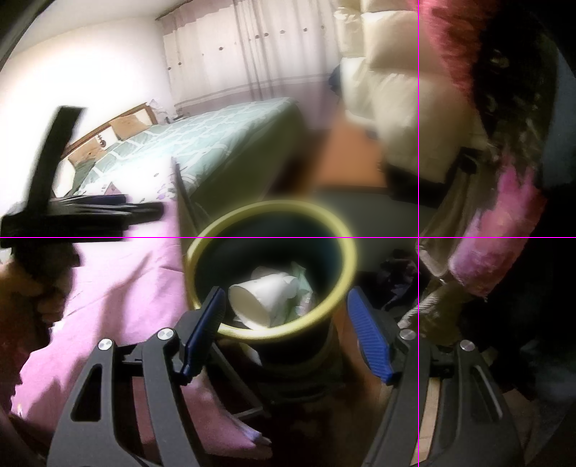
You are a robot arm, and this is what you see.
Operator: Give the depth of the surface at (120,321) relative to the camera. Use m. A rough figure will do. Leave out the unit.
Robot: 0.17
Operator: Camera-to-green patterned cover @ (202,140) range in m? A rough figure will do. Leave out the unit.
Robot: 1.20
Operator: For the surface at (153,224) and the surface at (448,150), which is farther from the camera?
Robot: surface at (153,224)
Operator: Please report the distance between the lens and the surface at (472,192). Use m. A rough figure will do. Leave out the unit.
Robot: 0.19
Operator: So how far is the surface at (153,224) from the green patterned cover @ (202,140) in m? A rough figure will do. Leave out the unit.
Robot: 1.12
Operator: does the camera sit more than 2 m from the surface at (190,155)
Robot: No
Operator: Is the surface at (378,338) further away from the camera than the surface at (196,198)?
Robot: No
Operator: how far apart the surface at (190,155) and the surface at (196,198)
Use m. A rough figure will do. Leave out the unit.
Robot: 0.38
